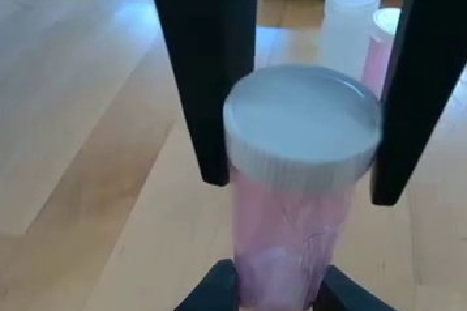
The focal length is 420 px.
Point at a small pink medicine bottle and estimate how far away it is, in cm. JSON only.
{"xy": [301, 115], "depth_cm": 7.0}
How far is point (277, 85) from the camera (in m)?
0.07
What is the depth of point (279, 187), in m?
0.07
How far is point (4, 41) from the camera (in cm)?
33.6
